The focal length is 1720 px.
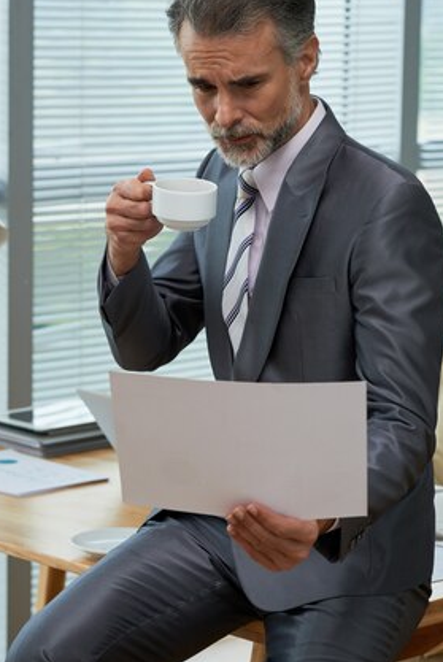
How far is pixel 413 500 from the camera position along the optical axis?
2.27 metres

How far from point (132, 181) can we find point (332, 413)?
50 cm

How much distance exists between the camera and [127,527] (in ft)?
8.50

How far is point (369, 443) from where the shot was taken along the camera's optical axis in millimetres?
2123

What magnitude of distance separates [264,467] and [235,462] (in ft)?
0.11

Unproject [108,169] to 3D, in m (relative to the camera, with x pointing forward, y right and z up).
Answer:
(3.84, -0.25, 0.36)

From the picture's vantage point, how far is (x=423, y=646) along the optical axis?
7.79ft

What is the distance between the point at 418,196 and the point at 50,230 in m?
1.61

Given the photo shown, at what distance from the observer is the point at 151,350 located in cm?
245

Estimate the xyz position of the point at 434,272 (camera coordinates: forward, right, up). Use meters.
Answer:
(2.23, 0.28, 0.08)

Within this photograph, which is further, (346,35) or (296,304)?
(346,35)

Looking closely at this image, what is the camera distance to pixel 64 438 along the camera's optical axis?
307 cm

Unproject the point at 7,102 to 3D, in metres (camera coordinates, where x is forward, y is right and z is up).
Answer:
(3.58, -0.45, 0.48)

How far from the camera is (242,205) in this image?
2421 mm

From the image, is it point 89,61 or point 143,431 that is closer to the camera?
point 143,431

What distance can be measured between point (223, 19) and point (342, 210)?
0.97ft

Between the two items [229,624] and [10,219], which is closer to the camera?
[229,624]

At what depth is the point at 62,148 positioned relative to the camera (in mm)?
3731

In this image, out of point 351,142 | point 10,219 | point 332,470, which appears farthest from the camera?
point 10,219

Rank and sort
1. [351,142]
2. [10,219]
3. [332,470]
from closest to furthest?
[332,470] → [351,142] → [10,219]

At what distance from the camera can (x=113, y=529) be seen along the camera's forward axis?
2553 mm

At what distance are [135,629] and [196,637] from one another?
0.09 meters

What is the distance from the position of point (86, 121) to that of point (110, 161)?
0.37 ft
